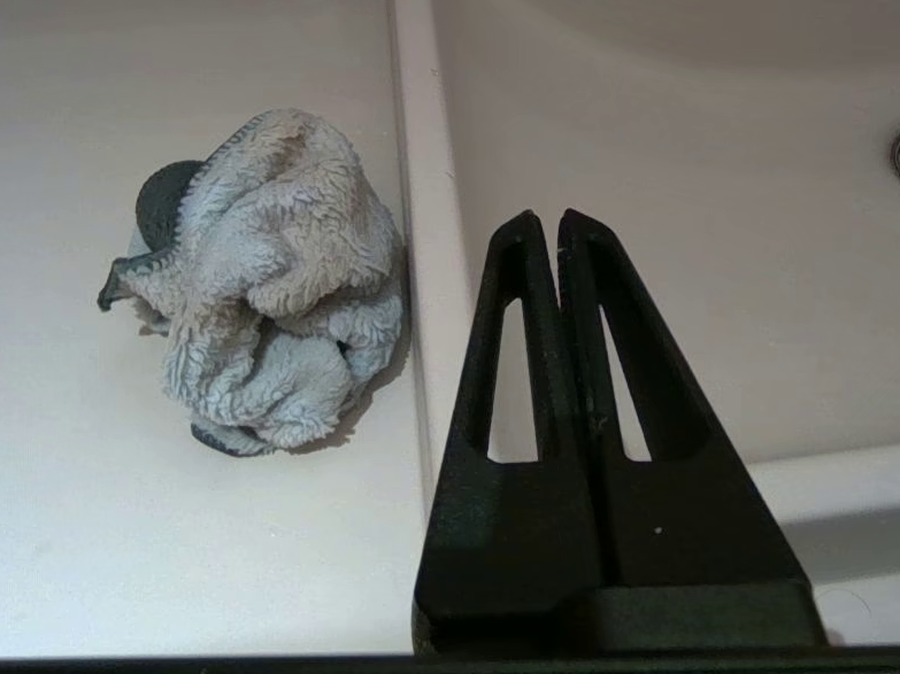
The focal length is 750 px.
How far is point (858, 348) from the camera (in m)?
0.297
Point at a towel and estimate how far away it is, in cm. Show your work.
Pixel: (267, 278)
Edges: (176, 399), (369, 183)
Size in the image = √((369 - 176)² + (399 - 183)²) = 290 px
True size ≈ 8.7 cm
Depth = focal length · true size / size in the image = 750 · 8.7 / 290 = 22.5 cm
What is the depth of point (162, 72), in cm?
39.8
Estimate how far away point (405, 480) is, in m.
0.242
